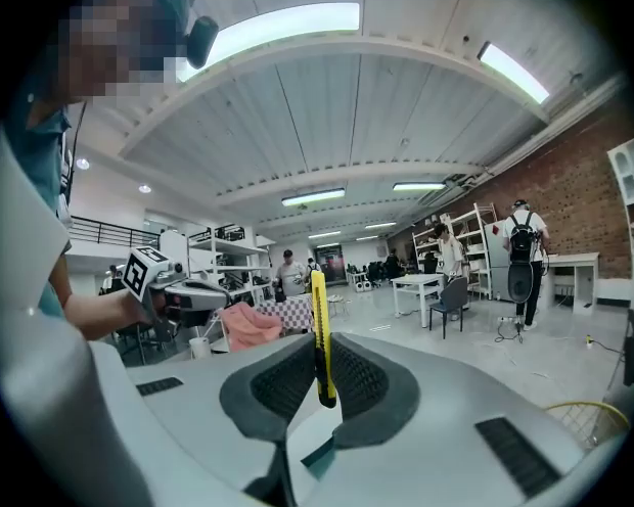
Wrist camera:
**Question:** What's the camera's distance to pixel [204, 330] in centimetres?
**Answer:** 224 cm

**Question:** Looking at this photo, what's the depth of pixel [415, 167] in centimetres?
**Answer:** 255 cm

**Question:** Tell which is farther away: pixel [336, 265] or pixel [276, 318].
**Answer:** Pixel [336, 265]

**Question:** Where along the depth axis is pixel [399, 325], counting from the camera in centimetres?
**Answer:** 252 cm

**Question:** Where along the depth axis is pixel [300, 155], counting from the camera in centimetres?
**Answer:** 231 cm

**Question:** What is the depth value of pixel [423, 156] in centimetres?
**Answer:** 238 cm

